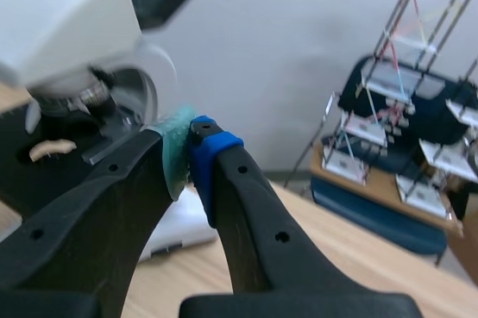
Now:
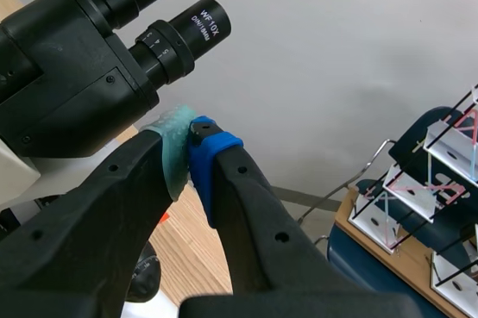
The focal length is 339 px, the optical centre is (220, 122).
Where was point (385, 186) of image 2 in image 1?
[343, 126]
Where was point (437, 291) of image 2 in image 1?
[407, 204]
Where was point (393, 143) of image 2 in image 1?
[338, 97]
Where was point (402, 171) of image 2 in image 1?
[352, 112]
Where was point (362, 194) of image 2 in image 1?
[326, 144]
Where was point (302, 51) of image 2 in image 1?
[243, 37]
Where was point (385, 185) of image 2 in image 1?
[343, 126]
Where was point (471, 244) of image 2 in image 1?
[420, 159]
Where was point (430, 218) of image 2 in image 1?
[384, 141]
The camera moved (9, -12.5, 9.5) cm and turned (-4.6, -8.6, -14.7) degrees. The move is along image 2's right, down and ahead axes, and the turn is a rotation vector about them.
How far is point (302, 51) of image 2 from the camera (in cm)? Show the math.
Match in image 1: (243, 37)
Lens distortion: small
With the camera's turn undone = (243, 37) rotated by (4.6, 8.6, 14.7) degrees = (321, 21)
Disparity in y = 21 − 51 = -30 px
Pixels from centre = 21 − 122 = -101 px
Depth = (focal length × move down − pixels from centre × move ahead) ÷ disparity = (339 × (-12.5) − (-101) × 9.5) ÷ (-30) = (-4237.5 − (-959.5)) ÷ (-30) = -3278 ÷ (-30) = 109.3 cm
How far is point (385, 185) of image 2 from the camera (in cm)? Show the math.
Match in image 1: (343, 126)
Lens distortion: small
With the camera's turn undone = (343, 126) rotated by (4.6, 8.6, 14.7) degrees = (402, 138)
Disparity in y = 138 − 185 = -47 px
Pixels from centre = 138 − 122 = 16 px
Depth = (focal length × move down − pixels from centre × move ahead) ÷ disparity = (339 × (-12.5) − 16 × 9.5) ÷ (-47) = (-4237.5 − 152) ÷ (-47) = -4389.5 ÷ (-47) = 93.4 cm
